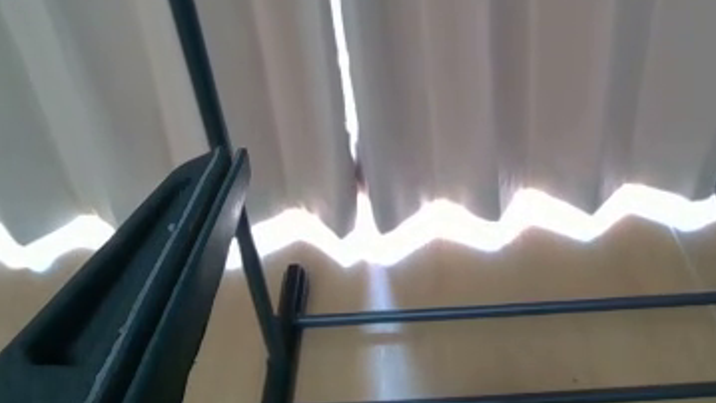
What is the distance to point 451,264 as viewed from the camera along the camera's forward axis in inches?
42.03

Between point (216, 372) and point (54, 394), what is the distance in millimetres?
862

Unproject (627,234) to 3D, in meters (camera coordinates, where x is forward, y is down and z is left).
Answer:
(1.061, 0.054, -0.453)

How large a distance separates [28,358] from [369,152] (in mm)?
893

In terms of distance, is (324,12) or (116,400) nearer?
(116,400)

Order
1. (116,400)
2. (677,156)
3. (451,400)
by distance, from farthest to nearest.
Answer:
(677,156), (451,400), (116,400)

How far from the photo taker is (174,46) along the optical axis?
3.056 feet

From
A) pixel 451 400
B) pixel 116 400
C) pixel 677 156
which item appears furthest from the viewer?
pixel 677 156

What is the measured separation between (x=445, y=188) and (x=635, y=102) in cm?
33.1

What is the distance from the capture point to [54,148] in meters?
1.12

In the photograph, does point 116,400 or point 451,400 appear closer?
point 116,400

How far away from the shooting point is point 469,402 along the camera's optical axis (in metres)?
0.85

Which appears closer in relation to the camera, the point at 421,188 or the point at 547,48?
the point at 547,48

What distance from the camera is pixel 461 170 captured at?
3.446 feet

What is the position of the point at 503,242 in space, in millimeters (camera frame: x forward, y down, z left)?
(1091, 66, -246)

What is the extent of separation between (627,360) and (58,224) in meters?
0.97

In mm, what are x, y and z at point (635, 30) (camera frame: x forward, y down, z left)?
(880, -243, -390)

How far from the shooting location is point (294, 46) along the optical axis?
0.93 m

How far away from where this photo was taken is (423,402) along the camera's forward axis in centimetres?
85.9

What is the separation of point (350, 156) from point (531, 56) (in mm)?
316

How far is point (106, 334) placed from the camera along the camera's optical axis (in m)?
0.15

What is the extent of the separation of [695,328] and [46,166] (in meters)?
1.05

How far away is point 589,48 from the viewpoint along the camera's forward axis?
89.6 centimetres
